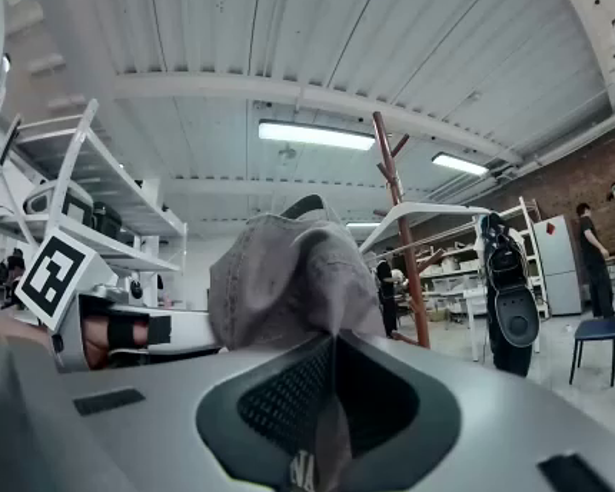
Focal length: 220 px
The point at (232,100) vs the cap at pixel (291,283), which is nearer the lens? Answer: cap at pixel (291,283)
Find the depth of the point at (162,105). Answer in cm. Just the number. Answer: 177
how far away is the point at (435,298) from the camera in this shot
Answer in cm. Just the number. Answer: 425
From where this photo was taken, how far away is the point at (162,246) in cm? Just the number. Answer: 539
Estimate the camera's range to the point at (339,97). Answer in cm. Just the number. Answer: 177
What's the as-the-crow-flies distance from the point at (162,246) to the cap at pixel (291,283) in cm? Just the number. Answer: 654
